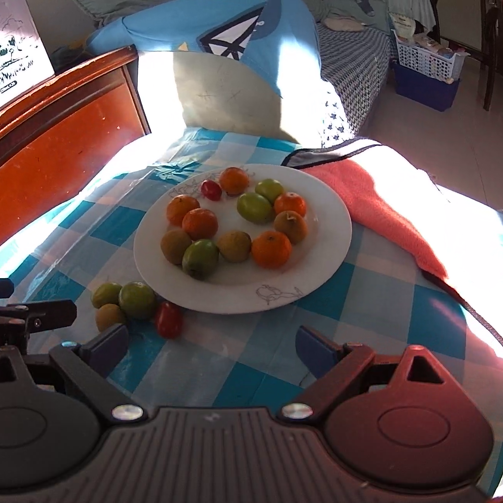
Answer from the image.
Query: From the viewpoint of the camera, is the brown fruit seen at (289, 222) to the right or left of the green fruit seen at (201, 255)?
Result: right
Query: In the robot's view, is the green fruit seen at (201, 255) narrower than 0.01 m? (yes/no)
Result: no
